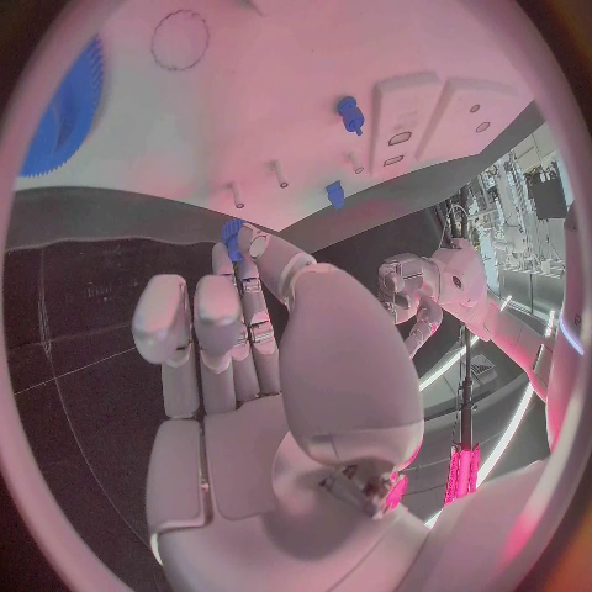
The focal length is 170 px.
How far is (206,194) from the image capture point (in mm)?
128

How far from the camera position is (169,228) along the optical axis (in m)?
0.149

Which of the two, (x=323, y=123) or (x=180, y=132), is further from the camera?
(x=323, y=123)

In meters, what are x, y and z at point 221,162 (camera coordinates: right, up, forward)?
(-0.051, 0.079, 0.101)

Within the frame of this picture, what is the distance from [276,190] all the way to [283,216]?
2.99 inches

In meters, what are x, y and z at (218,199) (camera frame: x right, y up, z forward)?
(-0.069, 0.075, 0.142)

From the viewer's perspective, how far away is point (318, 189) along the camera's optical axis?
19.6cm

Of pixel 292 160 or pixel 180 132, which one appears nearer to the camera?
pixel 180 132

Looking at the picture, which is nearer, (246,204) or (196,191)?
(196,191)

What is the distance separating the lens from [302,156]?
12.7 cm

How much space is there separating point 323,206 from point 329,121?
16.2cm

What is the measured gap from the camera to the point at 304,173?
0.153 m

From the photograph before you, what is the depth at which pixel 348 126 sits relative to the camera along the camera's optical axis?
3.33 inches

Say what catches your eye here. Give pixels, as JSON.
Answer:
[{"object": "blue gear", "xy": [68, 105]}]

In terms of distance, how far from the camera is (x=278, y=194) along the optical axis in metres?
0.178

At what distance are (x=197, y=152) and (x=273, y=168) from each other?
68mm

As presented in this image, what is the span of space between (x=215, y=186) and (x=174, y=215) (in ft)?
0.167

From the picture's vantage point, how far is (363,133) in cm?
11.0
